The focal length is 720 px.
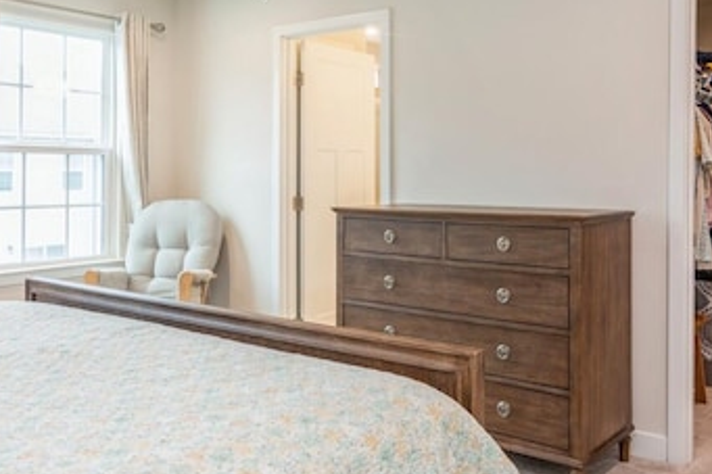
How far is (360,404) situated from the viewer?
150 centimetres

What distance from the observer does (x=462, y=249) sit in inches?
117

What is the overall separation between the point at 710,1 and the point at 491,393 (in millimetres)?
3547

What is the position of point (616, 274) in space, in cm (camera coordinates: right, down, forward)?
(109, 15, 296)

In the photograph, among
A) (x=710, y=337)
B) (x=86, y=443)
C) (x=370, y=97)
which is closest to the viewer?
(x=86, y=443)

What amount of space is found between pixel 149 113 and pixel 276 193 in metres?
1.10

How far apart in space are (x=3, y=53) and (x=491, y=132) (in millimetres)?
2828

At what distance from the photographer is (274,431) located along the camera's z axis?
1344mm

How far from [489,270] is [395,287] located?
1.61ft

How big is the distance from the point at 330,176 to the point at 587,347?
2.47 m

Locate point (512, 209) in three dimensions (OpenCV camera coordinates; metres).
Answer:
(0.69, -0.12, 3.12)

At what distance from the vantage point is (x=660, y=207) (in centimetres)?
298

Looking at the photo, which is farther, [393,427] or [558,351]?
[558,351]

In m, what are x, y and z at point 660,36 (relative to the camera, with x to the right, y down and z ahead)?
(1.30, -0.85, 2.92)

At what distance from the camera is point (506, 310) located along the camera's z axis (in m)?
2.87

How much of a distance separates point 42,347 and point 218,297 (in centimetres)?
293

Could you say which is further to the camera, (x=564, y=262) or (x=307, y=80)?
(x=307, y=80)

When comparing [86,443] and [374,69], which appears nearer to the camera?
[86,443]

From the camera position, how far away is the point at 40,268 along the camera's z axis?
14.3 ft

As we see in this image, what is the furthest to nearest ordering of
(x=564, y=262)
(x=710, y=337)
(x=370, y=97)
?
(x=370, y=97)
(x=710, y=337)
(x=564, y=262)

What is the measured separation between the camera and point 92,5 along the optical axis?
4.49 metres

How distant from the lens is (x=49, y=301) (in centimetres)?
284

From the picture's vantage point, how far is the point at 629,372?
312cm
